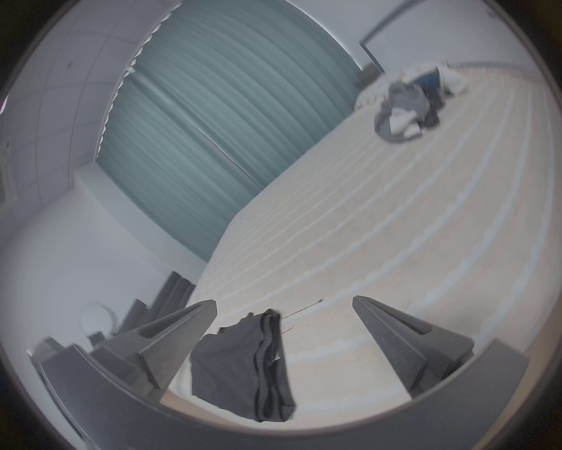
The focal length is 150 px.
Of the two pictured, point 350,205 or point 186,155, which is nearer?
point 350,205

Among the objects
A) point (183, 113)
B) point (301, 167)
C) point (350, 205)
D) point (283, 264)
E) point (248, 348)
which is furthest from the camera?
point (183, 113)

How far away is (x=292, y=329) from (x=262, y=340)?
0.191ft

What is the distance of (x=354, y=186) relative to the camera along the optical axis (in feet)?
1.28

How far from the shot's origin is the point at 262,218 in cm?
79.9

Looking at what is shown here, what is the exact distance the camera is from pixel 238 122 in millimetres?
1356

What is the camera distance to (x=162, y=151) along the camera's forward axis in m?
1.47

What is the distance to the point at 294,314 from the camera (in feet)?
0.85

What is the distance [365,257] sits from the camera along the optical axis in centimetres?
23.7

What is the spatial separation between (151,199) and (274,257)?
2.39 metres

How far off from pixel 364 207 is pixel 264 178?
1.51 meters

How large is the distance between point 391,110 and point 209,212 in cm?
208.6

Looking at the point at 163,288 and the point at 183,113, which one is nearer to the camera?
the point at 183,113

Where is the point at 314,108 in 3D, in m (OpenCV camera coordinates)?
(0.335, -1.167, 1.274)

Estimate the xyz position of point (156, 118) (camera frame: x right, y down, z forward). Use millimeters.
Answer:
(-1472, -1266, 1245)

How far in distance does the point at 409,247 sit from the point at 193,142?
1983 mm

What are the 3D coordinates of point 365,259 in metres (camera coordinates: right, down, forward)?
(0.143, 0.058, 0.234)

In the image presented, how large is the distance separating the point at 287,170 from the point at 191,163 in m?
1.21

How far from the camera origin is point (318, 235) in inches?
14.53

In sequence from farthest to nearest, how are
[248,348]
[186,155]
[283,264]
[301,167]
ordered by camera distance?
[186,155] > [301,167] > [283,264] > [248,348]

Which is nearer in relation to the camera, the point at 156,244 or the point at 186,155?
the point at 186,155

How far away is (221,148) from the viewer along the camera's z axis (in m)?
1.50

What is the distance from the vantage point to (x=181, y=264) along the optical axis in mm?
2061
